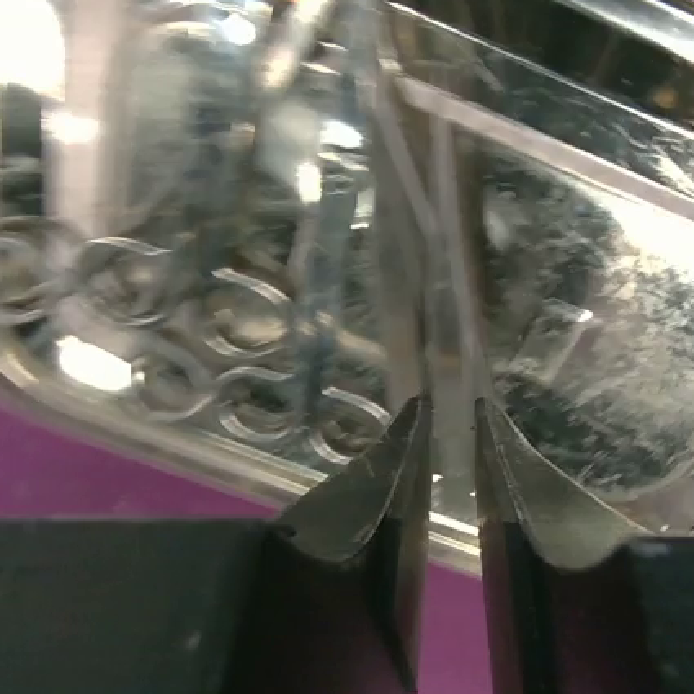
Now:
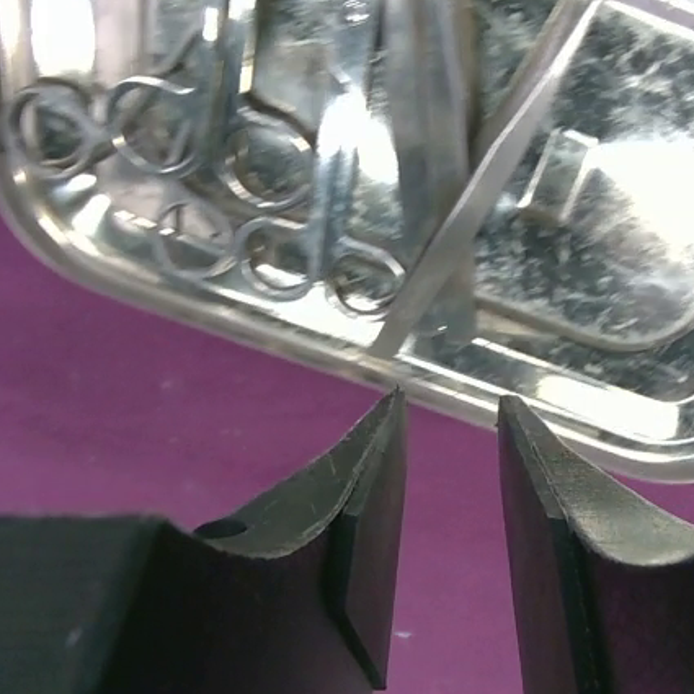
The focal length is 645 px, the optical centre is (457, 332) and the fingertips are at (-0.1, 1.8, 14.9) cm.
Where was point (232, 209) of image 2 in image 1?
[209, 359]
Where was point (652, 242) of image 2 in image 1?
[639, 408]
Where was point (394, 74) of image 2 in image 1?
[381, 243]
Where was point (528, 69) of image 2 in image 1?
[517, 244]
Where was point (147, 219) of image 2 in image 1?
[116, 362]
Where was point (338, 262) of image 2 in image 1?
[322, 409]
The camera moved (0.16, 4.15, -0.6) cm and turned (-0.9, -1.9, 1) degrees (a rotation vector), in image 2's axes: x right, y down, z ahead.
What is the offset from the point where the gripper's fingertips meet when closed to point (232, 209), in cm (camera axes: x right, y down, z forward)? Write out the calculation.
Same point in image 1: (209, 359)
Lens distortion: small
Corrected for the turn = (209, 359) rotated by (0.9, 1.9, -1) degrees = (234, 353)
Shift in y = 353 − 209 = 144 px
Pixels from centre = 353 − 332 = 21 px
Depth = (focal length × move down − pixels from centre × move ahead) / shift = (645 × 4.15 − 21 × (-0.6)) / 144 = (2676.75 − (-12.6)) / 144 = 2689.35 / 144 = 18.7 cm
Right of the camera = (x − centre x) × depth / focal length = (232 − 457) × 18.7 / 645 = -6.5 cm
Down from the camera = (y − centre y) × depth / focal length = (209 − 332) × 18.7 / 645 = -3.6 cm
From the fingertips = (right, down, depth) − fingertips = (-6.5, -3.6, 18.7) − (-0.1, 1.8, 14.9) = (-6.4, -5.4, 3.8) cm
Between the fingers? no
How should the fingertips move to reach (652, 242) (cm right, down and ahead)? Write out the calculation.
Same point in image 1: (639, 408)
Lens distortion: small
Corrected for the turn = (639, 408) rotated by (0.9, 1.9, -1) degrees = (663, 395)
Shift in y = 395 − 242 = 153 px
Pixels from centre = 395 − 332 = 63 px
Depth = (focal length × move down − pixels from centre × move ahead) / shift = (645 × 4.15 − 63 × (-0.6)) / 153 = (2676.75 − (-37.8)) / 153 = 2714.55 / 153 = 17.7 cm
Right of the camera = (x − centre x) × depth / focal length = (652 − 457) × 17.7 / 645 = 5.4 cm
Down from the camera = (y − centre y) × depth / focal length = (242 − 332) × 17.7 / 645 = -2.5 cm
From the fingertips = (right, down, depth) − fingertips = (5.4, -2.5, 17.7) − (-0.1, 1.8, 14.9) = (5.5, -4.3, 2.8) cm
Between the fingers? no
